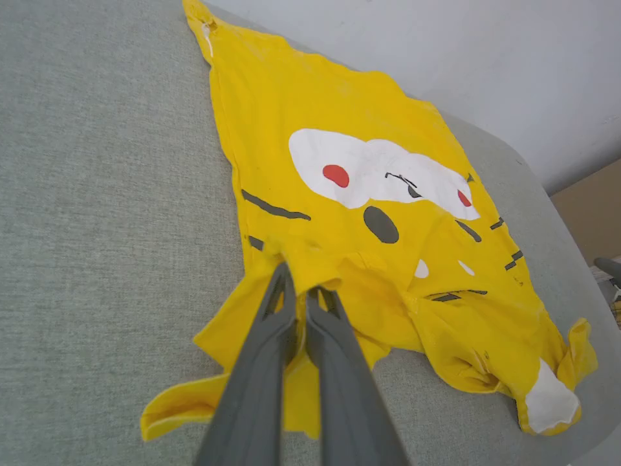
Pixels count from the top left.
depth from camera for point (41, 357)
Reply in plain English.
The distance from the camera to point (41, 357) is 5.1 inches.
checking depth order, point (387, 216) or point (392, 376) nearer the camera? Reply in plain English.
Depth-wise, of point (387, 216) and point (392, 376), the nearer is point (392, 376).
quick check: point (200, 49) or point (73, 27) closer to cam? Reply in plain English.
For point (200, 49) versus point (73, 27), closer to the camera is point (73, 27).
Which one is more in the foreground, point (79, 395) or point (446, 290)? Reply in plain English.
Of point (79, 395) and point (446, 290), the camera is closer to point (79, 395).
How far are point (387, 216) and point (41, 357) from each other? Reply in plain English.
distance from point (387, 216) to point (41, 357) is roughly 8.8 inches
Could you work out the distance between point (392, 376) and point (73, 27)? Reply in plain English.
The direct distance between point (392, 376) and point (73, 27) works out to 12.8 inches.
